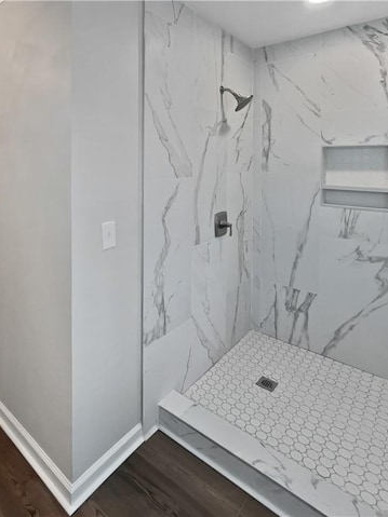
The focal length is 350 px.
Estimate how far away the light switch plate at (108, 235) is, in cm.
161.7
